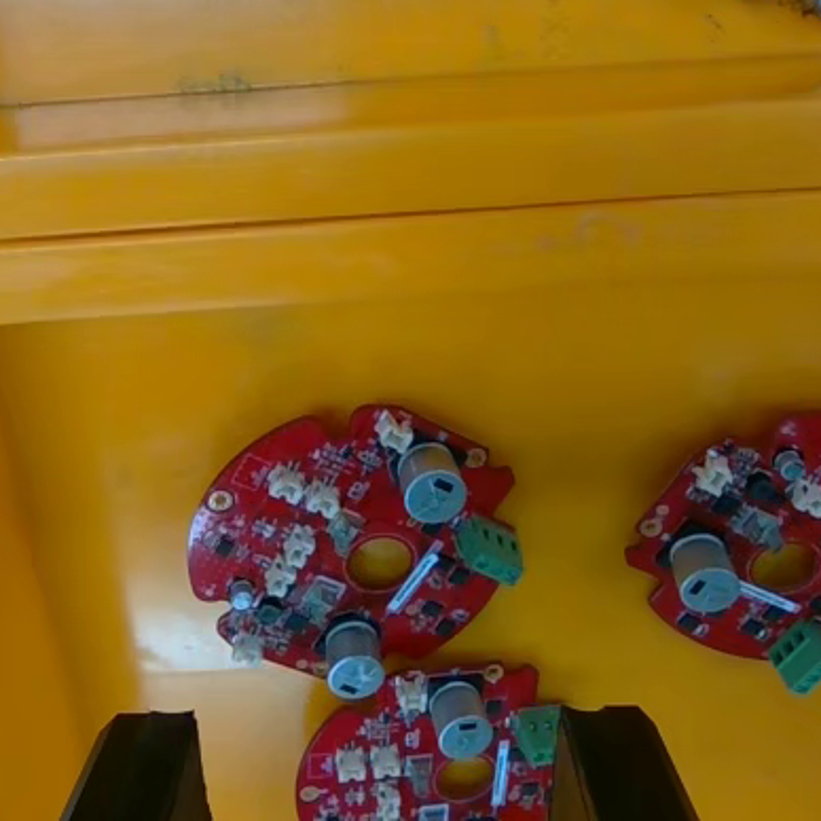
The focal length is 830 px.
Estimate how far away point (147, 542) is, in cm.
24.5
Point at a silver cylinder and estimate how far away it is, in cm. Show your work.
Pixel: (458, 714)
Edges: (435, 728), (483, 712)
Size in pixels = sqrt((483 - 435)^2 + (728 - 712)^2) = 51 px
True size: about 1.5 cm
Depth = focal length * true size / size in pixels = 830 * 1.5 / 51 = 24.4 cm
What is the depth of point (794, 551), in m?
0.240
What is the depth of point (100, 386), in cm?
22.7
